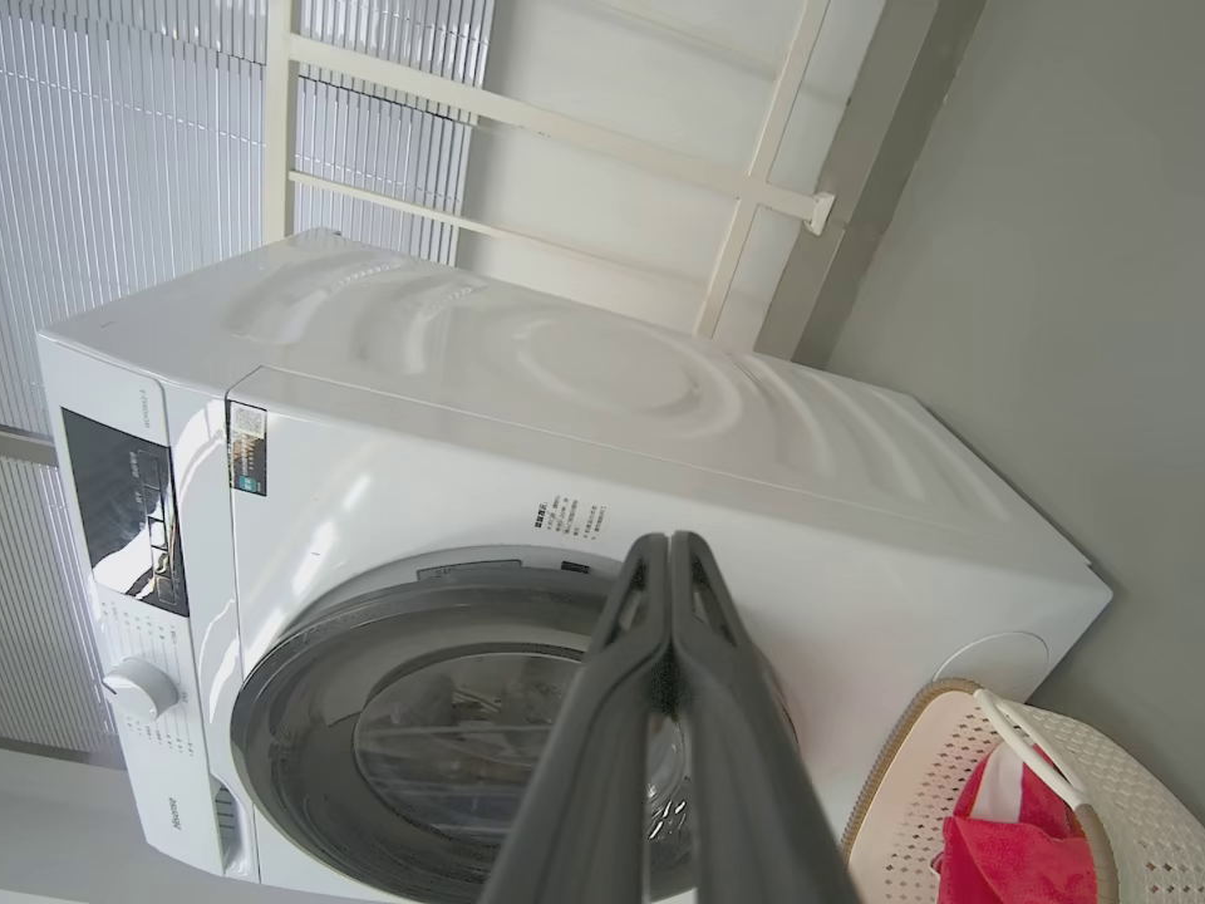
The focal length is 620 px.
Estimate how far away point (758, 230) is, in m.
1.296
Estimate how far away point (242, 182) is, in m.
1.231
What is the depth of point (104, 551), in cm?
44.0
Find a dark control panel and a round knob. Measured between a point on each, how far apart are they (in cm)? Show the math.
Dark control panel: pixel (117, 502), depth ≈ 41.9 cm
Round knob: pixel (138, 689), depth ≈ 48.6 cm
Offset in the image plane ≈ 15.6 cm
Depth offset = 48.6 - 41.9 = 6.7 cm
Straight-line distance = √(offset in the image plane² + depth offset²) = √(15.6² + 6.7²) = 17.0 cm
